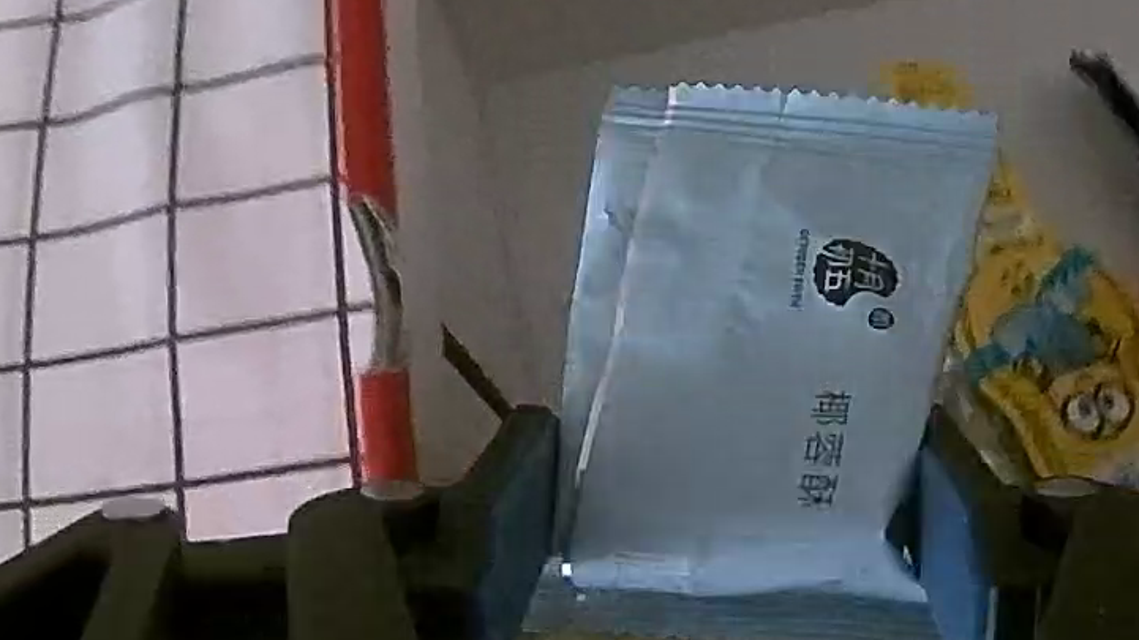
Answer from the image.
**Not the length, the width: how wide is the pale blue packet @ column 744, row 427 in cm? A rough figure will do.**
4

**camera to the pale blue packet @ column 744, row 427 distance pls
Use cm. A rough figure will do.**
14

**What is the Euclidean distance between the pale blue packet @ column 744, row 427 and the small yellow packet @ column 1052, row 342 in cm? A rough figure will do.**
12

